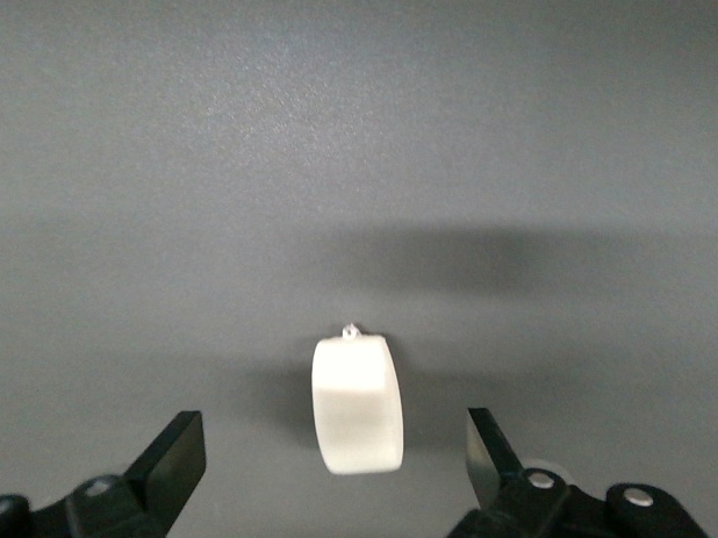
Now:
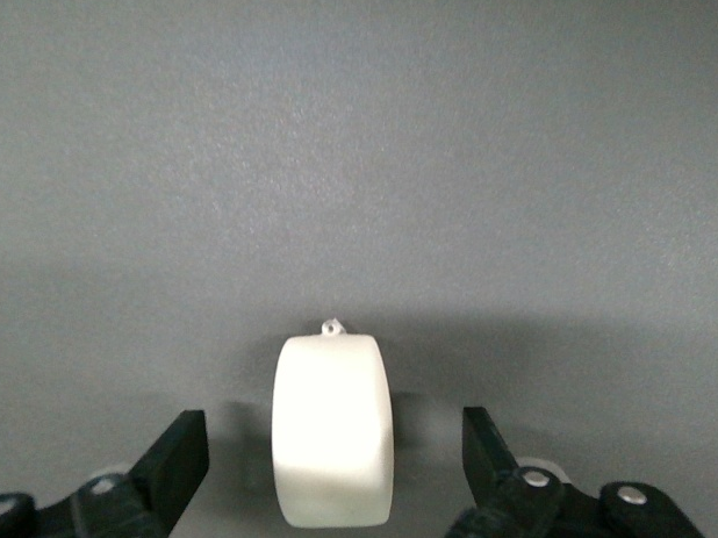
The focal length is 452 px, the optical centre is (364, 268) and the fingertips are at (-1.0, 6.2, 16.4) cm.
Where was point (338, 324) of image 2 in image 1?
[355, 329]
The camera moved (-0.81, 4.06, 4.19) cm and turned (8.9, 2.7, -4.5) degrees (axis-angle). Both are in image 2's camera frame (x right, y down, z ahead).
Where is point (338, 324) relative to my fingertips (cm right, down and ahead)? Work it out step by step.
Same point in image 1: (355, 329)
Lens distortion: small
Corrected for the turn = (355, 329) rotated by (-8.9, -2.7, 4.5) degrees = (325, 401)
Disparity in y = 401 − 324 = 77 px
Pixels from centre = 401 − 268 = 133 px
Depth = (focal length × move down − pixels from centre × move ahead) ÷ disparity = (452 × 4.06 − 133 × 4.19) ÷ 77 = (1835.12 − 557.27) ÷ 77 = 1277.85 ÷ 77 = 16.6 cm
Right of the camera = (x − centre x) × depth ÷ focal length = (338 − 364) × 16.6 ÷ 452 = -1.0 cm
Down from the camera = (y − centre y) × depth ÷ focal length = (324 − 268) × 16.6 ÷ 452 = 2.1 cm
Offset = (right, down, depth) − fingertips = (-1.0, 2.1, 16.6) − (-1.0, 6.2, 16.4) = (0.0, -4.1, 0.2) cm
Between the fingers? no
